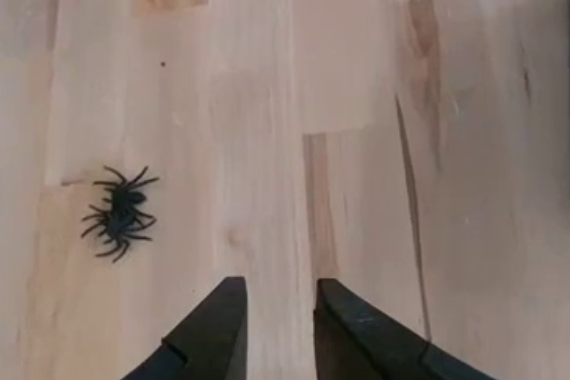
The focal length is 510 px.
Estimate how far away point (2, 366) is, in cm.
23.4
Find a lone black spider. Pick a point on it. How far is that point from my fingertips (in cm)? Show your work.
Where the fingertips would meet: at (290, 306), depth ≈ 10.9 cm
Lone black spider: at (118, 210), depth ≈ 24.2 cm
Forward = object depth - fingertip depth = 24.2 - 10.9 = 13.3 cm
Right of the fingertips ≈ -6.9 cm
Down from the fingertips ≈ -2.3 cm
Straight-line distance = √(forward² + right² + down²) = √(13.3² + (-6.9)² + (-2.3)²) = 15.2 cm
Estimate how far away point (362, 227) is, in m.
0.218
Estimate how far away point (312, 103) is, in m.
0.238
